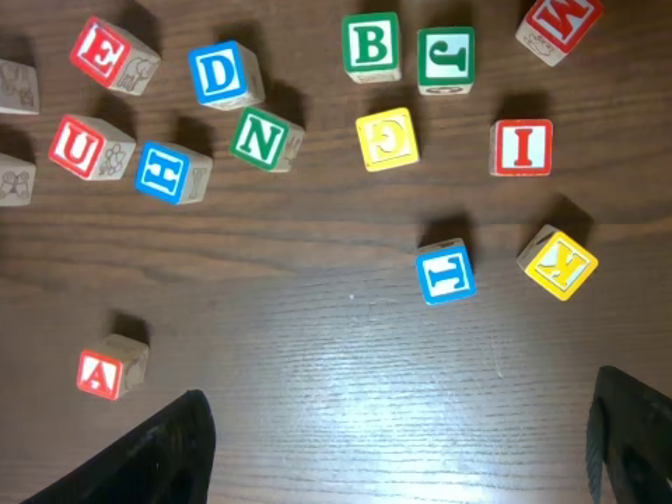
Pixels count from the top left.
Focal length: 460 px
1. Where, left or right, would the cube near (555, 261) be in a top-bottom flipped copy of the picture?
Right.
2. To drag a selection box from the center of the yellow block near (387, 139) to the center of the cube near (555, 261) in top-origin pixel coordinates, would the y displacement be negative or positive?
Positive.
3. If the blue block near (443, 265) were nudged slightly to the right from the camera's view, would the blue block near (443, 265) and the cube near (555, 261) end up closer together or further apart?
Closer together.
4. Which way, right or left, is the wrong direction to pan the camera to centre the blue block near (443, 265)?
Left.
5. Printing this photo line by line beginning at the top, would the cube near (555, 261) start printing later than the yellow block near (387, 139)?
Yes.
